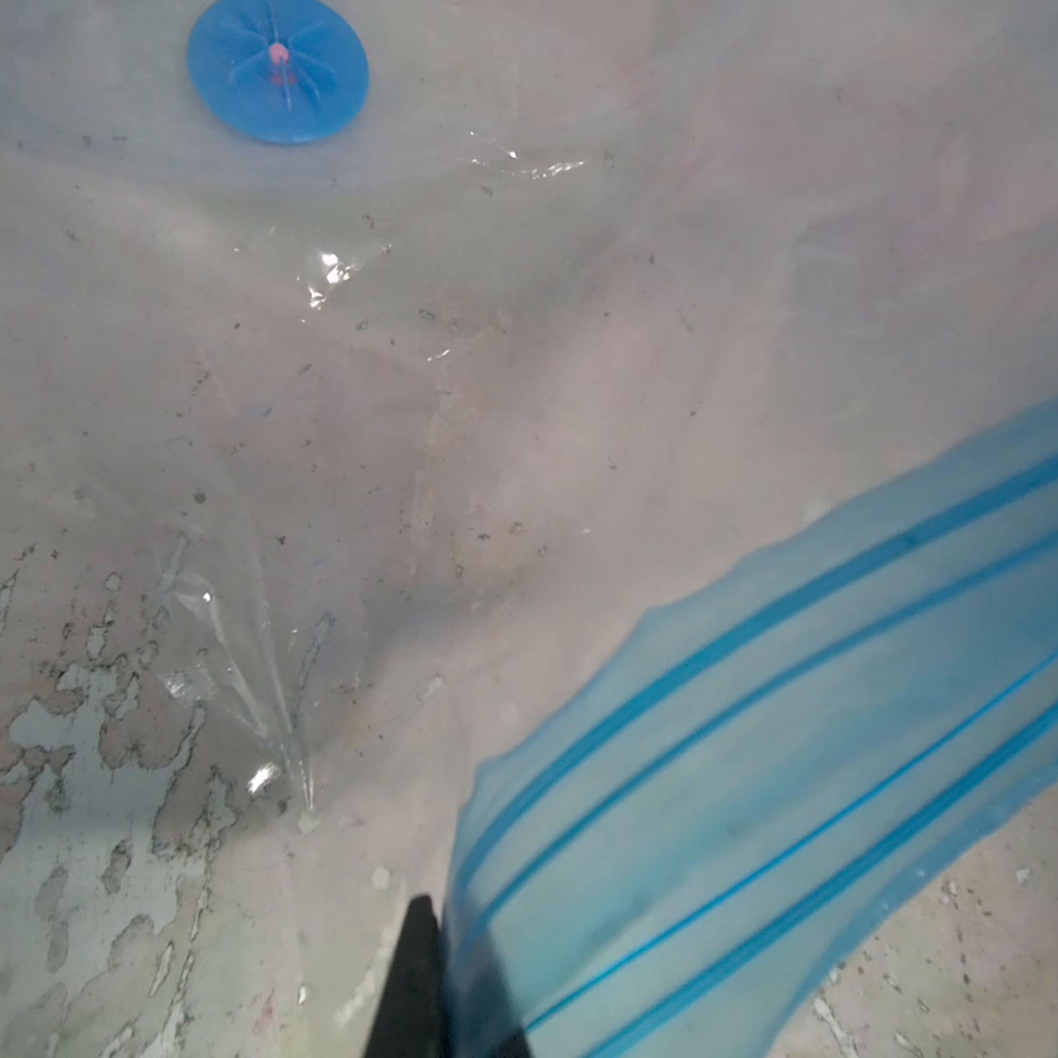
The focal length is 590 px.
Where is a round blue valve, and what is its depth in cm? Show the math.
Position in the image: (277, 60)
Opposite edges: (189, 71), (368, 71)
Size in the image = 368 - 189 = 179 px
Physical size ≈ 5.5 cm
Distance from the camera = focal length × physical size / size in the image = 590 × 5.5 / 179 = 18.1 cm
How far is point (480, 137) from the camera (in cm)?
19.6
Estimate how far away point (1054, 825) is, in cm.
20.9
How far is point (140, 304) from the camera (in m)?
0.170
